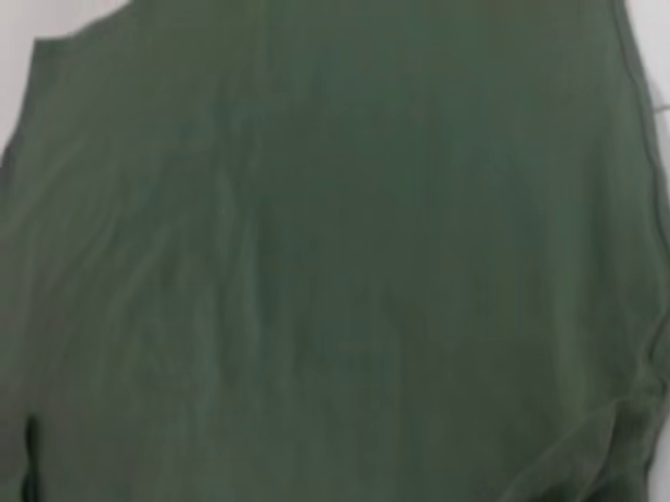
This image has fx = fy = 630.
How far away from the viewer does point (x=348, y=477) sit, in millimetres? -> Roughly 281 millimetres.
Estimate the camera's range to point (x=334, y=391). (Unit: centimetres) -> Roughly 30.4 centimetres.
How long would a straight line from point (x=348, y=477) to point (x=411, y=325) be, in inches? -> Roughly 2.9 inches.
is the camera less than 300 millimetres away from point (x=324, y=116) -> No.
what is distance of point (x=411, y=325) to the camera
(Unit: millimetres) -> Roughly 299 millimetres.
